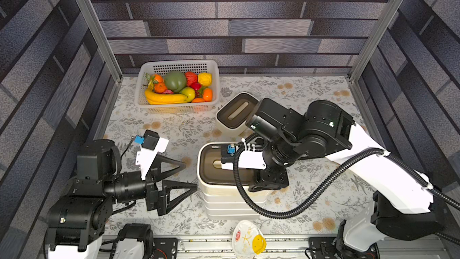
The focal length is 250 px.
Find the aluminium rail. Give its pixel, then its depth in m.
(203, 256), 0.752 m
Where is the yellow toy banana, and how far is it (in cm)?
(153, 97), 101.4 cm
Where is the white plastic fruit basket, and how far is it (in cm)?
(210, 66), 115.4 cm
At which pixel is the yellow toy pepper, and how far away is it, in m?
(204, 78), 1.137 m
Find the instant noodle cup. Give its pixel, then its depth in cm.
(248, 241), 69.3 cm
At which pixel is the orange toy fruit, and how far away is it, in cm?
(208, 94), 108.9 cm
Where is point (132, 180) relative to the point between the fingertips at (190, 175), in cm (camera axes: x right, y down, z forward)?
-10.6, -1.1, -6.7
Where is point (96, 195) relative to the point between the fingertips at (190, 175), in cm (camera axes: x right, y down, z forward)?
-15.3, -0.1, -11.5
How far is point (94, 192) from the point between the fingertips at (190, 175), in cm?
19.5
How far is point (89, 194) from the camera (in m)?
0.443
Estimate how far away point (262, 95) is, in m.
1.161
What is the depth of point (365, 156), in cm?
37.9
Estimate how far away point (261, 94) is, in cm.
116.1
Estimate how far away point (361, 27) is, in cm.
107.2
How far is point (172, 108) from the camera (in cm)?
102.3
